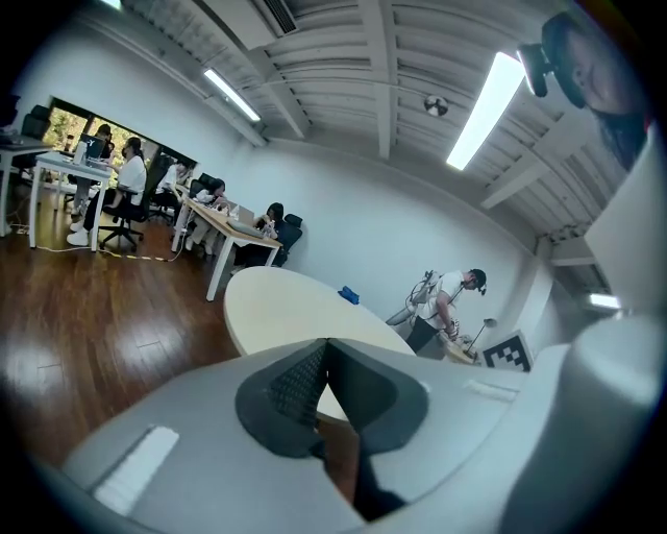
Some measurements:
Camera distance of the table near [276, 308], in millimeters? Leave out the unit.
471
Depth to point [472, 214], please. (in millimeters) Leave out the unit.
1577
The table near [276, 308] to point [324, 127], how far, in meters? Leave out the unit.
2.99
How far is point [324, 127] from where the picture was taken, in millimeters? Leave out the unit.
2158
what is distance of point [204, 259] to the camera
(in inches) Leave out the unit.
69
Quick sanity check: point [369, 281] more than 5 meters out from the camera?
no
